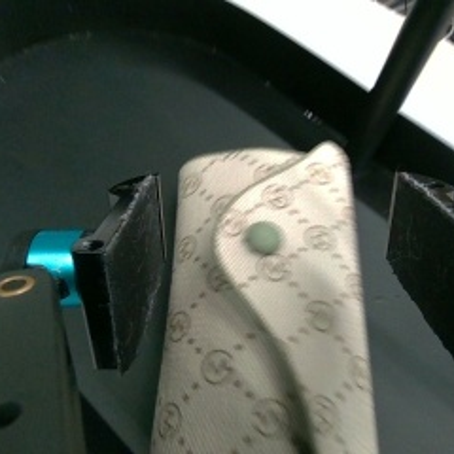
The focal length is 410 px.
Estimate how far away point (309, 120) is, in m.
0.178
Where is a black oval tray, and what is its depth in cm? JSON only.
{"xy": [33, 142], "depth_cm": 16.3}
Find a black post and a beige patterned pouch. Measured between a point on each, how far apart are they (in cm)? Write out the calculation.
Black post: at (400, 76), depth: about 13.0 cm
Beige patterned pouch: at (269, 313), depth: about 10.3 cm
Gap across the image: about 8.1 cm
Depth gap = 13.0 - 10.3 = 2.7 cm
Total distance = sqrt(gap across the image^2 + depth gap^2) = sqrt(8.1^2 + 2.7^2) = 8.5 cm
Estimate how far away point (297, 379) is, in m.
0.097
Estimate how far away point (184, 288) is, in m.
0.107
